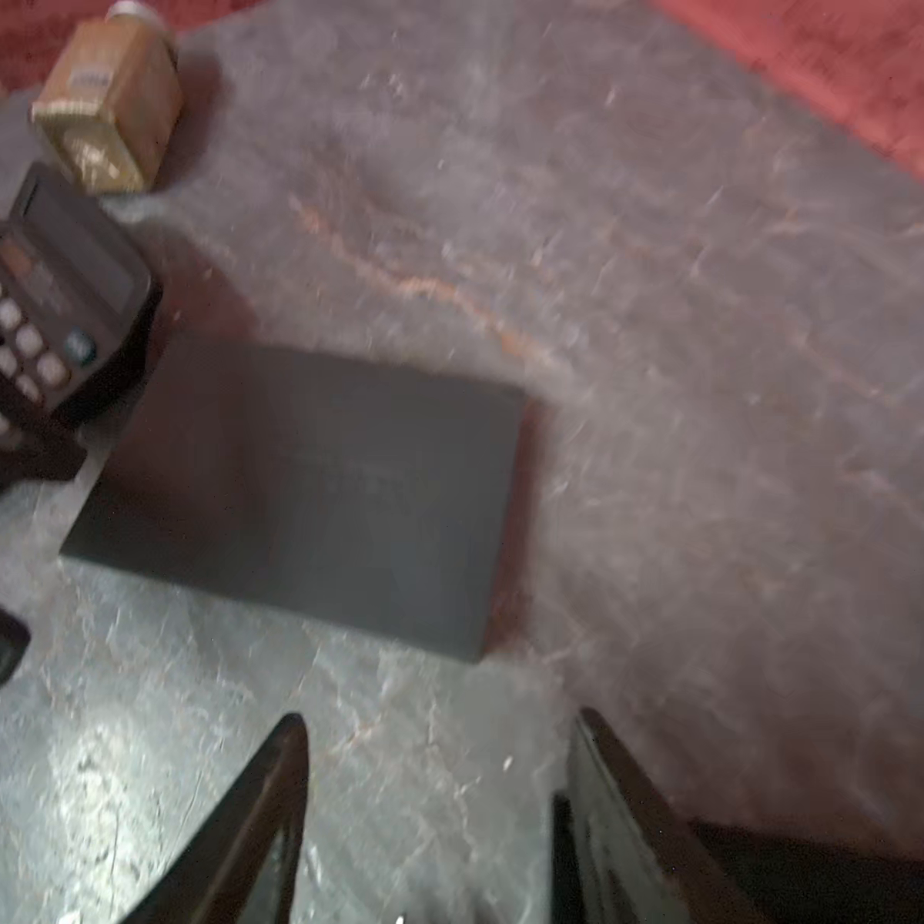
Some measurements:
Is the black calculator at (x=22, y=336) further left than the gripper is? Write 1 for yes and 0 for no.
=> 1
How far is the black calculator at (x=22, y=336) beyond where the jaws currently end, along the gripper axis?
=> Roughly 0.175 metres.
